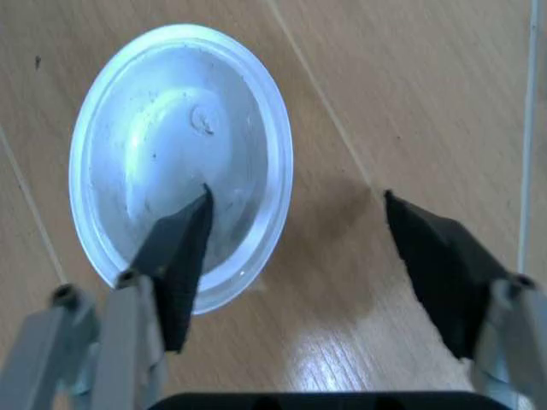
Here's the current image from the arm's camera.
Checking: how far is the surface at (466, 340) from my camera right now? Roughly is fine.
=> approximately 3 inches
Range to the surface at (516, 57)? Roughly is fine.
=> approximately 6 inches
Does the surface at (444, 211) fall at a range of less than 10 inches from the camera? Reply YES or NO.
=> YES
Distance of the surface at (234, 243) from the lens? Roughly is fine.
=> approximately 5 inches
Need depth of the surface at (360, 199) from the camera. Roughly is fine.
=> approximately 5 inches
How far off is the surface at (337, 26) from whoever took this picture? Roughly is fine.
=> approximately 6 inches
Let me know whether the surface at (136, 185) is farther from the camera than 8 inches. Reply YES or NO.
=> NO
